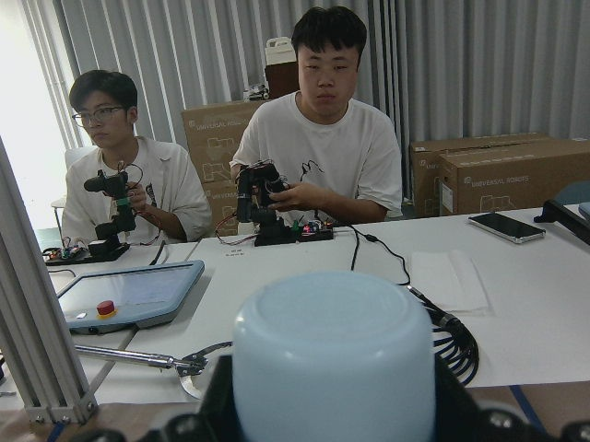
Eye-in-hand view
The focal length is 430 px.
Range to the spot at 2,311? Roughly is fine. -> 41 cm.
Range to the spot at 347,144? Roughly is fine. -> 134 cm.
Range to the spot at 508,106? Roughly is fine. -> 315 cm.
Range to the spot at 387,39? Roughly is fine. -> 301 cm.
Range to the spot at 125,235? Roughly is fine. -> 121 cm.
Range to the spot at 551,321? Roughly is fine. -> 65 cm.
